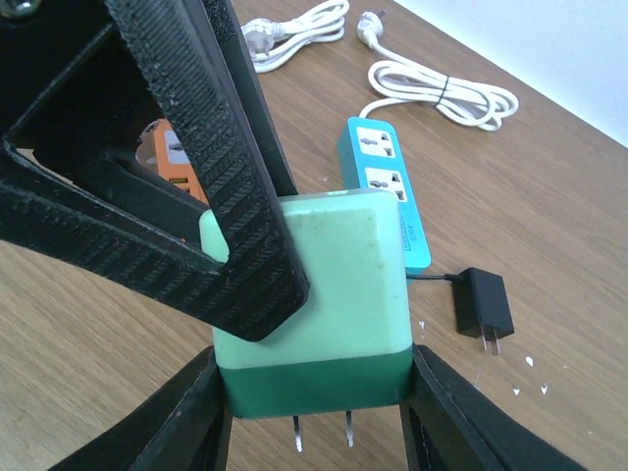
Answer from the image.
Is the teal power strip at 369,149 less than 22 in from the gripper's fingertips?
Yes.

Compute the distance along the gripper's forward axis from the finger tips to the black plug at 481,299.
About 16.9 cm.

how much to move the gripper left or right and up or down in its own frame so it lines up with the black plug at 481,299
It's 12.6 cm to the right and 10.0 cm down.

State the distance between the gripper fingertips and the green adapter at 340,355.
2.0 cm in a straight line.

